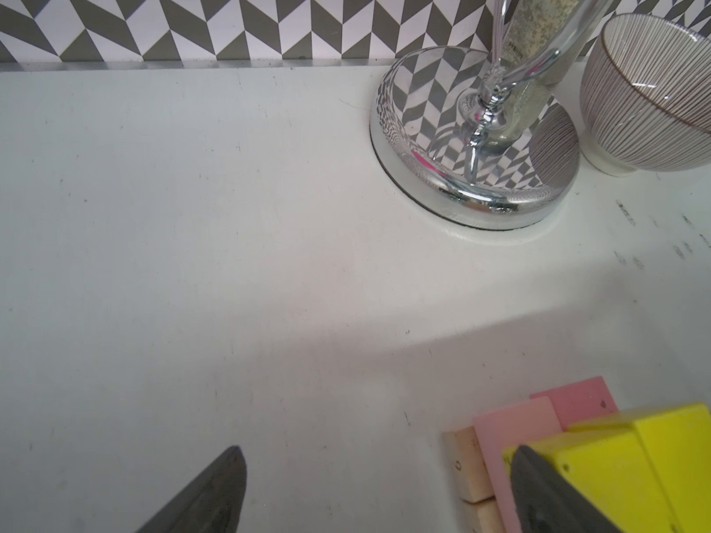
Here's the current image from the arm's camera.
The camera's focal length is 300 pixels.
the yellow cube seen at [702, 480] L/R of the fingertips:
Right.
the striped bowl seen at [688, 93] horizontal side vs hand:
Right.
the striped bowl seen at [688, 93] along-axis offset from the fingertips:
0.208 metres.
